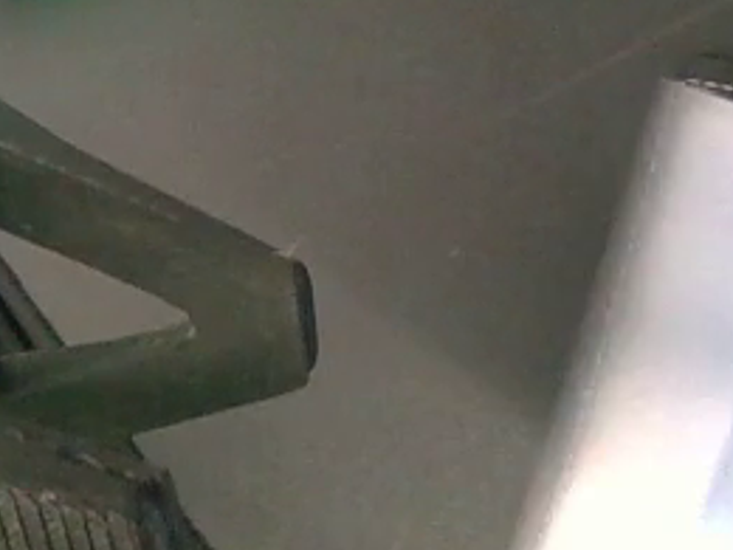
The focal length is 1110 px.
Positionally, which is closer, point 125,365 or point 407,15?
point 125,365

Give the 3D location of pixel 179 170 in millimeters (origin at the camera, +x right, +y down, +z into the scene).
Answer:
(-44, -24, 270)

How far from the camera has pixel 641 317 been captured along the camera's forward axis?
13.4 centimetres

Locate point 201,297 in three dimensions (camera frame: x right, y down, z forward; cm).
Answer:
(-1.9, 0.3, 13.1)

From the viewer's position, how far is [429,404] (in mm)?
185

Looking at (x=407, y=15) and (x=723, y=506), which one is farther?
(x=407, y=15)

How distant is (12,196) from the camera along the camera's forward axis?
0.440 ft

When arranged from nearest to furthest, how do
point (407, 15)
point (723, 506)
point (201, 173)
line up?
point (723, 506), point (407, 15), point (201, 173)

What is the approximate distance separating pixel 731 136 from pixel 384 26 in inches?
3.67

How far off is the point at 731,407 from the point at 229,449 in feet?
0.46

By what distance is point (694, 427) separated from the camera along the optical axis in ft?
0.41

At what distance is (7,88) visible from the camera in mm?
380

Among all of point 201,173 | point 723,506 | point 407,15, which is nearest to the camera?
point 723,506

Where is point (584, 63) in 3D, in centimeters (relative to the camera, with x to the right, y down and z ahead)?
(3.2, -3.0, 16.1)

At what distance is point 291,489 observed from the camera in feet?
0.72

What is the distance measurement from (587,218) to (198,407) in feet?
0.20

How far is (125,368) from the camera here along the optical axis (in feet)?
0.45

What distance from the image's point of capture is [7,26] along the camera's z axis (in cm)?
38.2

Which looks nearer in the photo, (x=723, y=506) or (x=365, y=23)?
(x=723, y=506)

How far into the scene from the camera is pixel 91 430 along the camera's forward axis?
0.14m

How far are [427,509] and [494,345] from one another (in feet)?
0.10

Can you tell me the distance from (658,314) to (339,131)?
96 millimetres

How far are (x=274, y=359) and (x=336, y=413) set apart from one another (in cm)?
7.7
